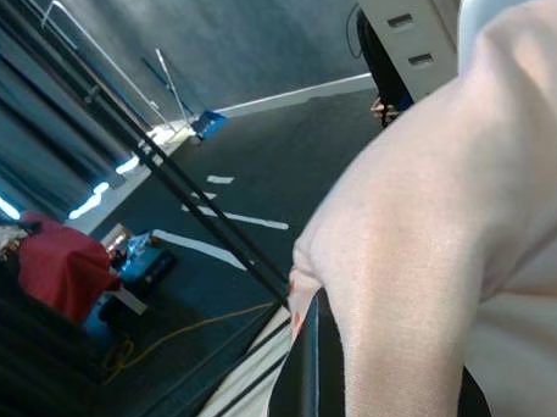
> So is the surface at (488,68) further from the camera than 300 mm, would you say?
No.
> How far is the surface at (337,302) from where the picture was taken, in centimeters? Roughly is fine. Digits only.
7
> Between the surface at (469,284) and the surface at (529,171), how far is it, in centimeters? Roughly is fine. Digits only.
3
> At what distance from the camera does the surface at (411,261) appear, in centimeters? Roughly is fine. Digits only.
7
